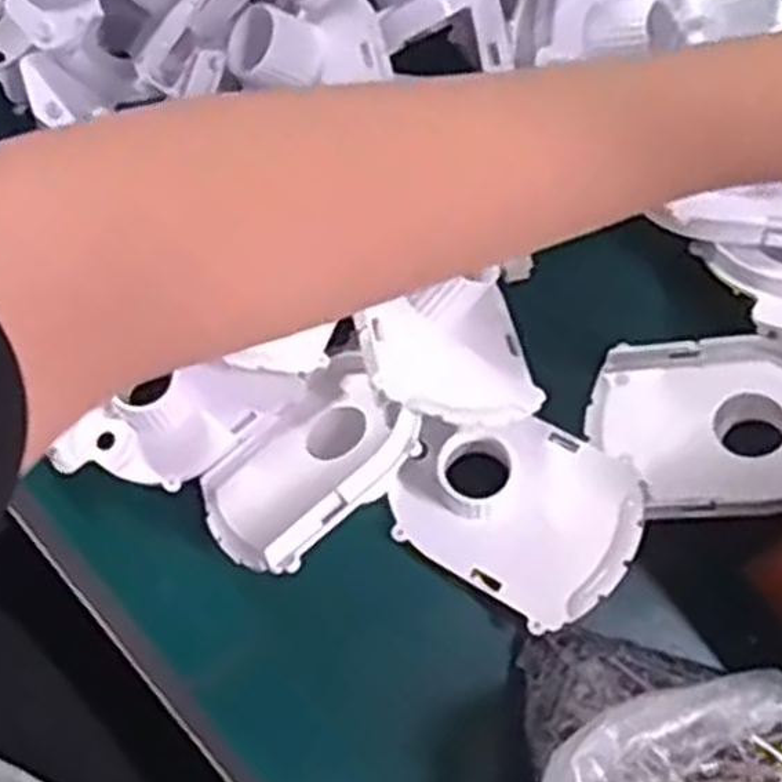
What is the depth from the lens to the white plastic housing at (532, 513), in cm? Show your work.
Edges: (405, 462), (620, 581)
Physical size across the line of sight ≈ 8.7 cm
Size in the image = √((620 − 405)² + (581 − 462)²) = 246 px
Focal length ≈ 1030 px
Depth = focal length × physical size ÷ size in the image = 1030 × 8.7 ÷ 246 = 36.4 cm
